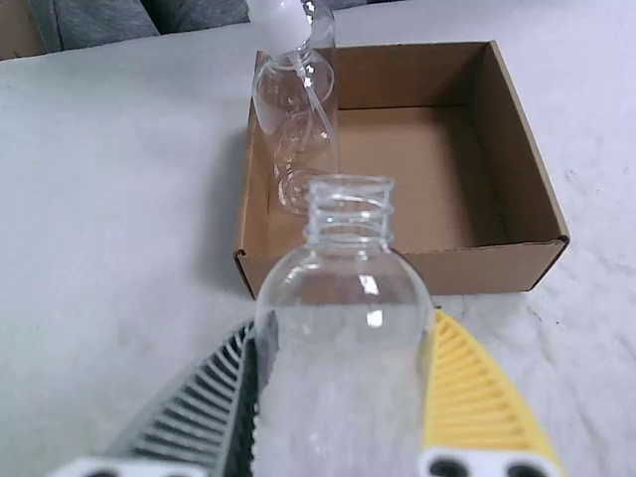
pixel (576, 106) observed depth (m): 0.328
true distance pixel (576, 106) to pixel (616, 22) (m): 0.127
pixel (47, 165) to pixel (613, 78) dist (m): 0.417
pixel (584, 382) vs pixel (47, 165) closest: pixel (584, 382)
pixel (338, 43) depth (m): 0.367
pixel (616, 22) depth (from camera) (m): 0.384
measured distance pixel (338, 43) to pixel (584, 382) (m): 0.296
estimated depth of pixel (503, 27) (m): 0.380
